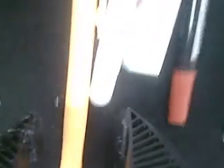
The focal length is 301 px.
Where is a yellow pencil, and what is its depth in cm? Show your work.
Location: (82, 26)
Edges: (68, 64), (92, 65)
Apparent span = √((92 - 68)² + (65 - 64)²) = 24 px
True span ≈ 1.1 cm
Distance from the camera = focal length × true span / apparent span = 301 × 1.1 / 24 = 13.8 cm
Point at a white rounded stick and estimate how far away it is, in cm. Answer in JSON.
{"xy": [108, 58], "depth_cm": 13.7}
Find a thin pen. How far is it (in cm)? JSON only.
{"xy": [183, 95], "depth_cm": 14.6}
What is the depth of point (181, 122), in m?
0.16
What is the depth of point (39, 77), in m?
0.14
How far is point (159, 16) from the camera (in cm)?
13.3
